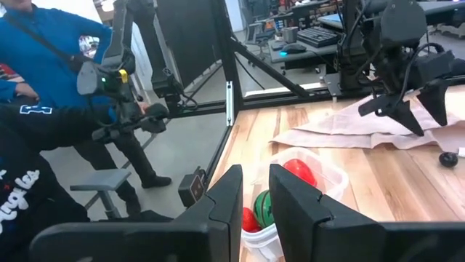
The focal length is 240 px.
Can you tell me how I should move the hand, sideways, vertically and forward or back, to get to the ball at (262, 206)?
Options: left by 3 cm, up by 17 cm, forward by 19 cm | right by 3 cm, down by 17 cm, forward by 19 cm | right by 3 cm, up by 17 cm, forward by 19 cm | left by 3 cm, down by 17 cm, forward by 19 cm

right by 3 cm, down by 17 cm, forward by 19 cm

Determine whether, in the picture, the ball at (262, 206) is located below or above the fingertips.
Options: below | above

below

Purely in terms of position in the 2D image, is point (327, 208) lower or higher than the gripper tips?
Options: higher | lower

lower

